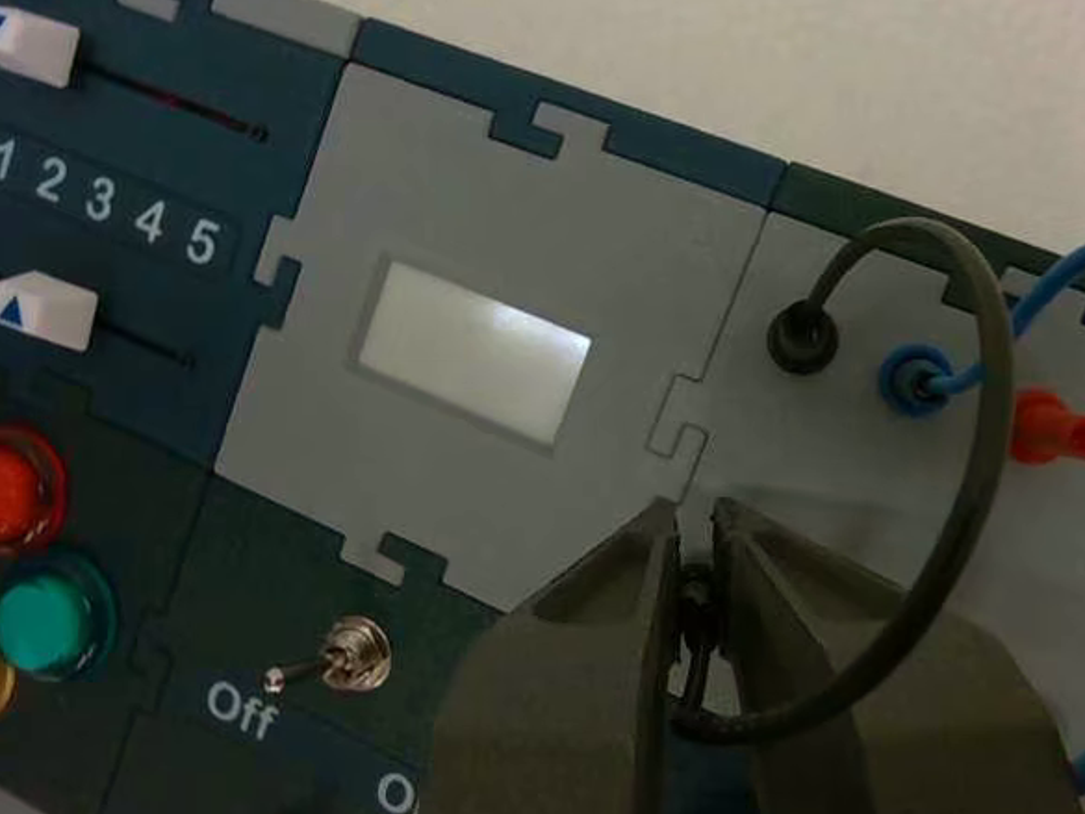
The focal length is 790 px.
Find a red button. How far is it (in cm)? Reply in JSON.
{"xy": [4, 490], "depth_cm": 18.3}
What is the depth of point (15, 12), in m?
0.174
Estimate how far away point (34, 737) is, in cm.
19.4
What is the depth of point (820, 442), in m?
0.154
